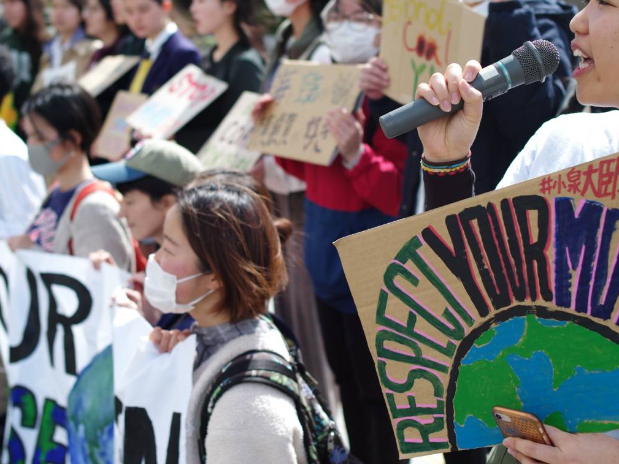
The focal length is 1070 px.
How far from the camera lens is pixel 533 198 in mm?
1563

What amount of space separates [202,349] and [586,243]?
4.77 feet

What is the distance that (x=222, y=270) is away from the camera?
277 cm

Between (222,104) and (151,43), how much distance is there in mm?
1083

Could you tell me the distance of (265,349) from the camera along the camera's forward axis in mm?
2704

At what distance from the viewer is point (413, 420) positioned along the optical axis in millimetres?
1754

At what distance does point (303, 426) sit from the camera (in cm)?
267

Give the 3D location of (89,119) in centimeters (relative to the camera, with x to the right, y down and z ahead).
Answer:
(-92, -47, 450)

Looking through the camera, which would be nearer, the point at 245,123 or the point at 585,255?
the point at 585,255

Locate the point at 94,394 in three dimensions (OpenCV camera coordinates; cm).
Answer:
(-74, 56, 367)

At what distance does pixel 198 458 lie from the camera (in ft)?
8.89

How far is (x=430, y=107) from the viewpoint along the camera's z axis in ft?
5.96

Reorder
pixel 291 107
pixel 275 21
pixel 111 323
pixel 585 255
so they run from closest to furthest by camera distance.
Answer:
pixel 585 255 < pixel 111 323 < pixel 291 107 < pixel 275 21

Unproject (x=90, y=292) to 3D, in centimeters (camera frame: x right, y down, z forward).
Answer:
(-77, 21, 375)

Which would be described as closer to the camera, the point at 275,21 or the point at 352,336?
the point at 352,336

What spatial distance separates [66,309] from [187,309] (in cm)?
118

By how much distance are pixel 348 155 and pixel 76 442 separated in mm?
1420

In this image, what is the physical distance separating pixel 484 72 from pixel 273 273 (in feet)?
3.92

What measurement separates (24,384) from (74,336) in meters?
0.46

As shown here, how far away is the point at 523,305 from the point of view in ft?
5.26

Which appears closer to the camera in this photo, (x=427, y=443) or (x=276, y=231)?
(x=427, y=443)

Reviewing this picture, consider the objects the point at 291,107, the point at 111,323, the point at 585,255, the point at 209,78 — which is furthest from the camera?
the point at 209,78

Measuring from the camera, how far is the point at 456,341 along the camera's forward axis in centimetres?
168
